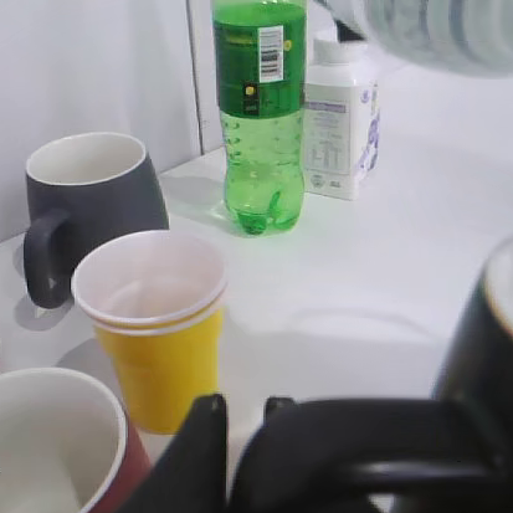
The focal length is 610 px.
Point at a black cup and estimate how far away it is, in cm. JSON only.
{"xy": [93, 186], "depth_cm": 36.4}
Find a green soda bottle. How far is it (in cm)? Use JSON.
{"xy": [258, 34], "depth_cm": 37.4}
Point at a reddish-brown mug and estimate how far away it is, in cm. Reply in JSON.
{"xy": [13, 472], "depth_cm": 25.2}
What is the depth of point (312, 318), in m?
0.379
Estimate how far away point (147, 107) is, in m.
0.530
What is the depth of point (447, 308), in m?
0.378
